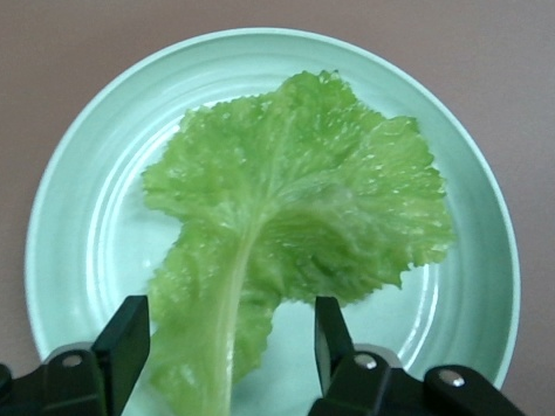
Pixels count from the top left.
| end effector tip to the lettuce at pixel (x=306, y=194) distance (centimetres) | 6.3 |
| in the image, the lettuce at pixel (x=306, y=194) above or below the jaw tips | above |
